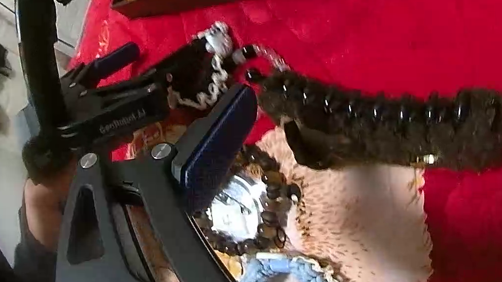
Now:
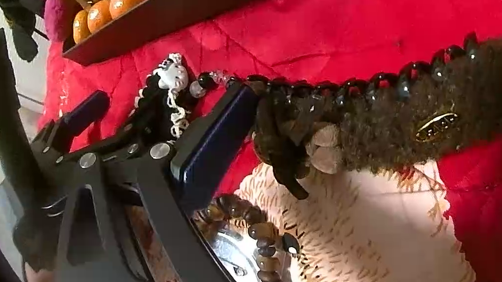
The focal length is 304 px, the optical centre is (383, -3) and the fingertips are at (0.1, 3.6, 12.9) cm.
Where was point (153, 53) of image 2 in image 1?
[202, 18]
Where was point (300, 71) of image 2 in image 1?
[331, 53]
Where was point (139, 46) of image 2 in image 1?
[189, 10]
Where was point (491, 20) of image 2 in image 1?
[494, 41]
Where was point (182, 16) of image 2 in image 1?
out of view
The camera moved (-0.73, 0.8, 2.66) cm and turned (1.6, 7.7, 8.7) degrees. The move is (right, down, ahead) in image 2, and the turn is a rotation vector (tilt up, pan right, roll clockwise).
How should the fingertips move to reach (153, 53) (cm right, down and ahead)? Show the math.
In image 1: (202, 18)
Lens distortion: too large to triangulate
Estimated depth ≈ 17.2 cm
Right of the camera ≈ -16.8 cm
Down from the camera ≈ 4.1 cm
From the fingertips = (right, down, depth) - fingertips = (-16.8, 4.1, 17.2) - (0.1, 3.6, 12.9) = (-16.9, 0.5, 4.3) cm
If I closed now, would that point be between the fingertips? no
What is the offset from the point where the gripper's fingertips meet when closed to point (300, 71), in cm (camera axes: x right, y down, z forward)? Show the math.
In image 1: (331, 53)
Lens distortion: small
Without the rotation = (331, 53) rotated by (-1.6, -7.7, -8.7) degrees = (298, 74)
Disparity in y = 74 - 71 = 3 px, too small to triangulate
Estimated depth ≈ 13.2 cm
Right of the camera ≈ -3.8 cm
Down from the camera ≈ 3.4 cm
From the fingertips = (right, down, depth) - fingertips = (-3.8, 3.4, 13.2) - (0.1, 3.6, 12.9) = (-3.9, -0.2, 0.3) cm
If I closed now, would that point be between the fingertips? maybe
